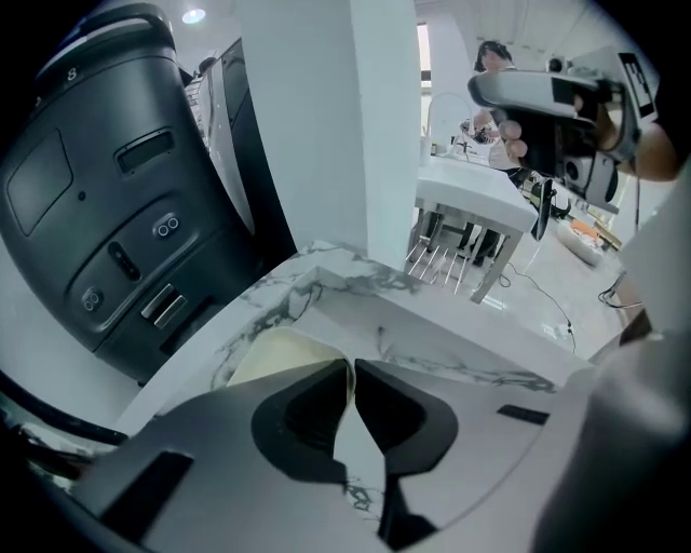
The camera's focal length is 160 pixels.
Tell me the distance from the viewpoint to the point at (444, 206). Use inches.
13.5 inches
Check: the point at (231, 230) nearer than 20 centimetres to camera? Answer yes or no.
No
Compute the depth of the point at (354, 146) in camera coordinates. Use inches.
6.2 inches
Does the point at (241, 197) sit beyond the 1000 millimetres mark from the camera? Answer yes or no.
No
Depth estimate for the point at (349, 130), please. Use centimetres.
14.8 centimetres
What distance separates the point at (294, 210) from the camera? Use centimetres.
31.5 centimetres
